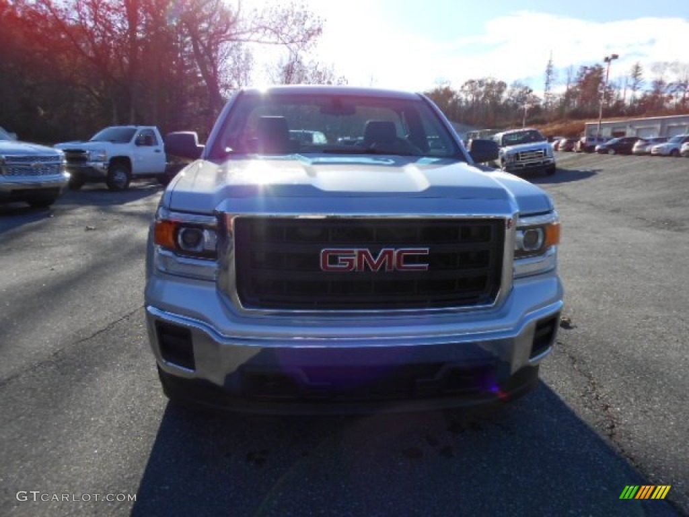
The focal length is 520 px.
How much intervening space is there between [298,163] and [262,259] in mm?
782

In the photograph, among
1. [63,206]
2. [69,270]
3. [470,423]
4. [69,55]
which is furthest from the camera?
[69,55]

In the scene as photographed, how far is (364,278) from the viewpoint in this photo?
2295 millimetres

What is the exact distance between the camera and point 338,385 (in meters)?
2.19

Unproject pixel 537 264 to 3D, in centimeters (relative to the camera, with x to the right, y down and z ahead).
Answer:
(95, 3, 258)

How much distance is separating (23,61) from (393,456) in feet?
124

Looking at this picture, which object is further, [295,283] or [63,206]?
[63,206]

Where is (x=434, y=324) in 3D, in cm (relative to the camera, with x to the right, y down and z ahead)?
(39, 29, 228)

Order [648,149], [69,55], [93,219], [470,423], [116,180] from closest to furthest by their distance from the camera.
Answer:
[470,423] < [93,219] < [116,180] < [69,55] < [648,149]

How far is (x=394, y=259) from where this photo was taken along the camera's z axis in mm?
2303

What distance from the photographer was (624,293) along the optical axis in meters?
5.42

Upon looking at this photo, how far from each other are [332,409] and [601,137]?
6478cm

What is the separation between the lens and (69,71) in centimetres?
3228

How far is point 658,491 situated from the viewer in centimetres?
229

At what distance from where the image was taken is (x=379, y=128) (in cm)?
377

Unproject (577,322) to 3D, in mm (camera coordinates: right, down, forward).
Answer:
(2002, 546, 4496)

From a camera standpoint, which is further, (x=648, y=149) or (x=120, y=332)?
(x=648, y=149)

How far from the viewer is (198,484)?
2295 mm

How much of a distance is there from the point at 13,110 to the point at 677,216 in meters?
36.7

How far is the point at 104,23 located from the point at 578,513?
30363 millimetres

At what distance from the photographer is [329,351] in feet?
7.06

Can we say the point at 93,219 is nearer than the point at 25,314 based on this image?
No

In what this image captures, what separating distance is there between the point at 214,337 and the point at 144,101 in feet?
99.4
